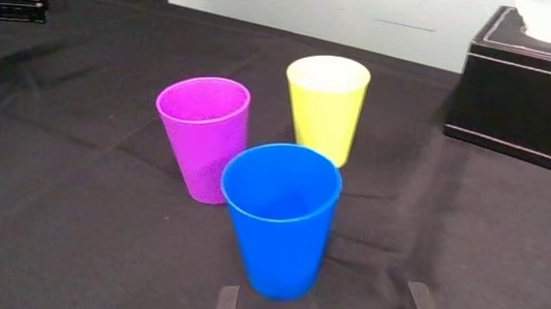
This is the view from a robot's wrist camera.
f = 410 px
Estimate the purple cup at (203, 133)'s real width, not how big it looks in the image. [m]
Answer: 0.054 metres
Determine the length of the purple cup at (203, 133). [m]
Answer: 0.095 metres
